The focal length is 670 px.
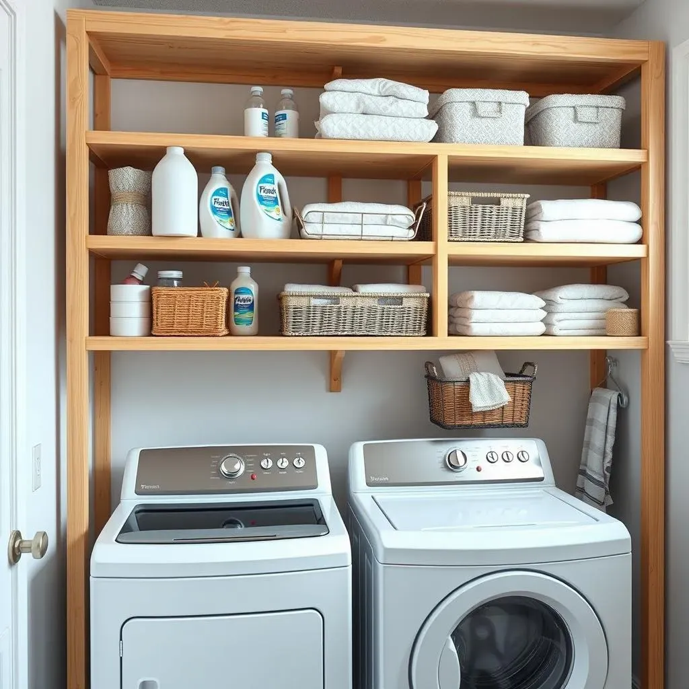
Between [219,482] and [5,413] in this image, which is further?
[219,482]

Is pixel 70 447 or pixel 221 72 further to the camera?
pixel 221 72

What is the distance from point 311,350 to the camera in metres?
2.16

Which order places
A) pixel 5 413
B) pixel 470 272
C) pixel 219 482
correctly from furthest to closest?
pixel 470 272 → pixel 219 482 → pixel 5 413

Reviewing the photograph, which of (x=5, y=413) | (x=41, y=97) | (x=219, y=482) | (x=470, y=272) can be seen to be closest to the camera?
(x=5, y=413)

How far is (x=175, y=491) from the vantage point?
205 centimetres

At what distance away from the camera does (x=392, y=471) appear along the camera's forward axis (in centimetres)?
217

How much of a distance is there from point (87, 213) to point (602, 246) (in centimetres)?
156

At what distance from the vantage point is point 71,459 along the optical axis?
6.27 ft

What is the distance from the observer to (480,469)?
2199mm

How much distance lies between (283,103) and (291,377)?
93 centimetres

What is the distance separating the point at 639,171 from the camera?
7.61ft

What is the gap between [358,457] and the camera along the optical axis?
7.12 feet

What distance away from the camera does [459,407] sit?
7.20ft

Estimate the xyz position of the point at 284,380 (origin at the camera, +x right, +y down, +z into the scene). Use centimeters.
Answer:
(-22, 13, 241)

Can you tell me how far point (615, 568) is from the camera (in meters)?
1.79

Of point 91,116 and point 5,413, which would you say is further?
point 91,116

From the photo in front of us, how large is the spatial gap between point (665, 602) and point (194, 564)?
1.54m

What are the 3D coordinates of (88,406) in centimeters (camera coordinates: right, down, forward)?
(-77, 18, 201)

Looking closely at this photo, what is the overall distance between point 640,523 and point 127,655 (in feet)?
5.33

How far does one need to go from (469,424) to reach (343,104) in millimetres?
1080

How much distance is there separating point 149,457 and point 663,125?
1.93 meters

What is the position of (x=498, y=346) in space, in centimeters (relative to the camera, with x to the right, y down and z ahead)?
(48, 1, 207)
